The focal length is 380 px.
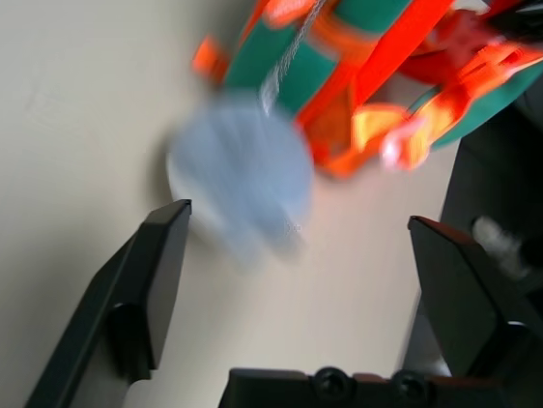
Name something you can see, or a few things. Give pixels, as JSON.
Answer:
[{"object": "thin silver chain", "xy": [303, 27]}]

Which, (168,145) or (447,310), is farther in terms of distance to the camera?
(168,145)

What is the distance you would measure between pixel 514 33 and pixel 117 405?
333 mm

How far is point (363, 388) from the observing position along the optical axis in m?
0.06

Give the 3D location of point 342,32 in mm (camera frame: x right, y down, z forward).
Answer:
(39, -95, 210)

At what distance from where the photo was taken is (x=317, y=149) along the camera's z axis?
287 millimetres

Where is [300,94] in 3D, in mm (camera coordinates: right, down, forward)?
(18, -70, 243)

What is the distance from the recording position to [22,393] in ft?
0.58

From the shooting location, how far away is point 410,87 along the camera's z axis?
414 millimetres

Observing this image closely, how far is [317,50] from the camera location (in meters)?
0.22

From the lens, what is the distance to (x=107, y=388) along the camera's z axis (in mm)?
74

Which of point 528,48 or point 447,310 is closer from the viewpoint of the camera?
point 447,310

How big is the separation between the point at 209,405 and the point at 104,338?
0.17 meters

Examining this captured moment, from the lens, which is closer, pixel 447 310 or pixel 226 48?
pixel 447 310

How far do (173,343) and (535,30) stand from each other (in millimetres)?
324

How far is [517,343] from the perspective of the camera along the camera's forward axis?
0.08 meters

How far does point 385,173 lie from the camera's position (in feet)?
1.13

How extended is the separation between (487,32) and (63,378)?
332 mm
